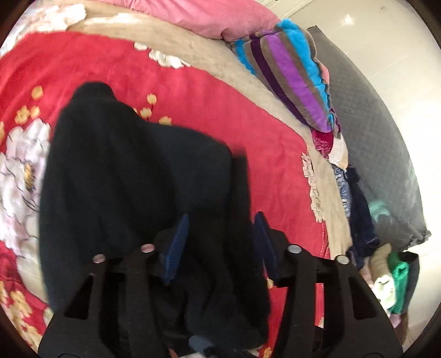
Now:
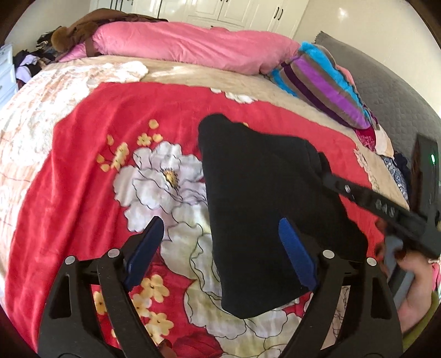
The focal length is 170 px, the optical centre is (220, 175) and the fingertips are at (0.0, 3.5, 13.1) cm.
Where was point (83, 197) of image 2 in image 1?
out of view
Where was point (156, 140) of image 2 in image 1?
[33, 115]
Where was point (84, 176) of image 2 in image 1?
out of view
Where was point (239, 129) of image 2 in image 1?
[107, 113]
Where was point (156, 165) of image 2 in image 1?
[21, 153]
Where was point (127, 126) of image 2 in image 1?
[14, 96]
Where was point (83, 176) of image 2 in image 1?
out of view
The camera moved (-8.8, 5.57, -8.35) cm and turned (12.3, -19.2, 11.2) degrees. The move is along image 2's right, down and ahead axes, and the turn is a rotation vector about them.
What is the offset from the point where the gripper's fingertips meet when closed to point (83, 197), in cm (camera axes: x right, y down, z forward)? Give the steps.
Match in image 1: out of view, so can't triangulate
Depth ≈ 15.8 cm
Right of the camera ≈ -16.9 cm
Down from the camera ≈ 2.8 cm
Offset = (right, down, depth) - fingertips = (-16.9, 2.8, 15.8) - (0.0, 3.5, 13.1) = (-16.9, -0.7, 2.7) cm
Between the fingers? no
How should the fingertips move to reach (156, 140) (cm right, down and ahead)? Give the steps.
Match in image 1: (33, 115)
Lens distortion: too large to triangulate
Depth ≈ 25.9 cm
Right of the camera ≈ -10.3 cm
Down from the camera ≈ -5.8 cm
Offset = (right, down, depth) - fingertips = (-10.3, -5.8, 25.9) - (0.0, 3.5, 13.1) = (-10.3, -9.3, 12.8) cm
Between the fingers? no
